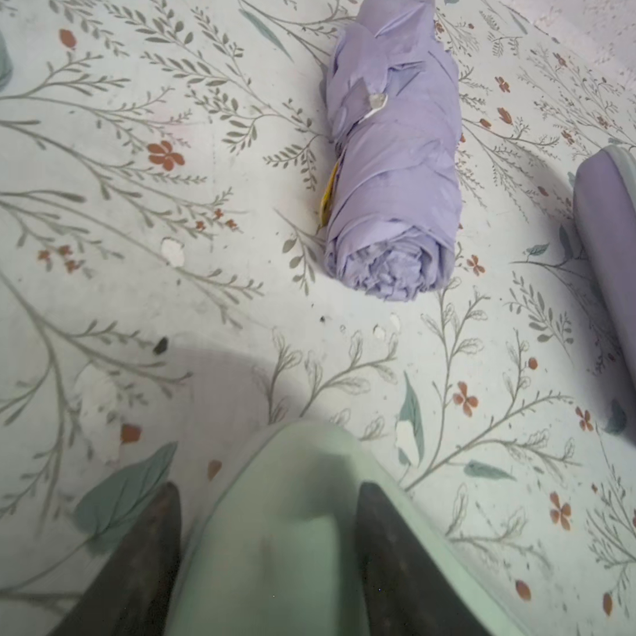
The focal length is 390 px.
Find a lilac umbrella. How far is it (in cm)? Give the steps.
Position in the image: (393, 99)
Endpoints: (332, 136), (460, 135)
Size in the image = sqrt((460 - 332)^2 + (136 - 135)^2) = 128 px
Physical size ≈ 5.5 cm
Distance = focal length * physical size / size in the image = 390 * 5.5 / 128 = 16.8 cm
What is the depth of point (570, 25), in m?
0.433
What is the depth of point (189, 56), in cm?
18.0
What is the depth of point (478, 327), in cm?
18.7
